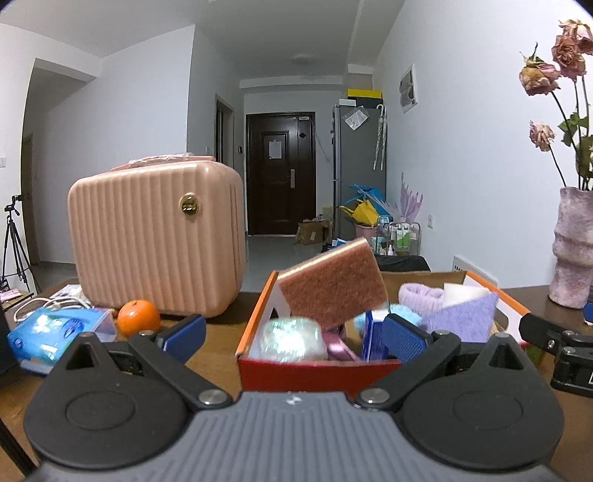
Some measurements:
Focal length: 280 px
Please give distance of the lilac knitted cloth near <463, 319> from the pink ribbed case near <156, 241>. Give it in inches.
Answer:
15.3 in
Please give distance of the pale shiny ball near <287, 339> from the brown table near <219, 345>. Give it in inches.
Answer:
6.2 in
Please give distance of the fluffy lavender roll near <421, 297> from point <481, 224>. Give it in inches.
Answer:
39.0 in
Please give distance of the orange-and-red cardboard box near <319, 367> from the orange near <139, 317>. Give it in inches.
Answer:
10.0 in
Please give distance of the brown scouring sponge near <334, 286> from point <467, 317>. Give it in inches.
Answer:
5.3 in
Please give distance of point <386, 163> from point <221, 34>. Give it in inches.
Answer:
94.0 in
